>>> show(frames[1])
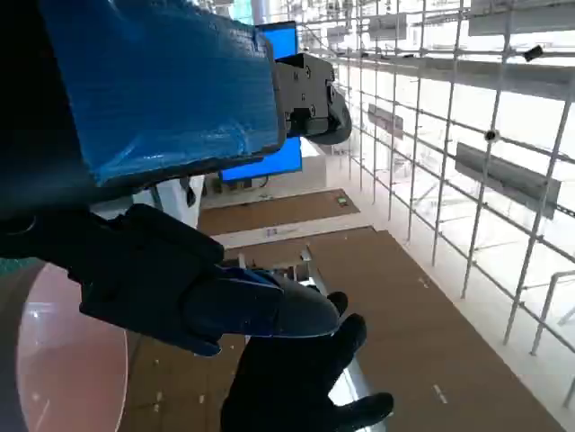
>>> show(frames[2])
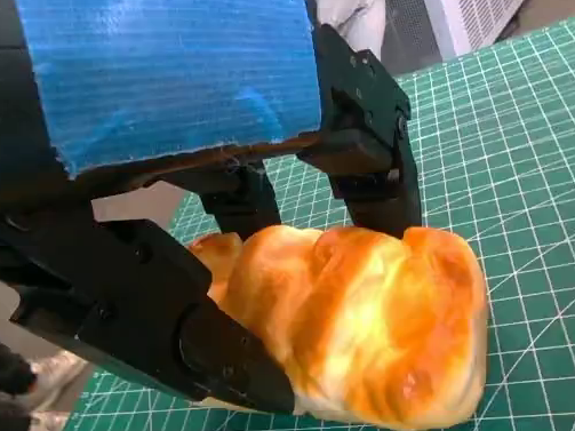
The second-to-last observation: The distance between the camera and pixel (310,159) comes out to 5.64 metres.
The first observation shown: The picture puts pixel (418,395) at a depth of 2.29 metres.
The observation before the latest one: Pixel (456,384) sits 2.34 metres from the camera.
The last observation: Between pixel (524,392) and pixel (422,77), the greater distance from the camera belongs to pixel (422,77).
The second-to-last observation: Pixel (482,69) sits 2.87 metres from the camera.
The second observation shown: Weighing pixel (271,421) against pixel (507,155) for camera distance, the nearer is pixel (271,421).
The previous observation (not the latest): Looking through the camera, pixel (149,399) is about 2.37 metres away.
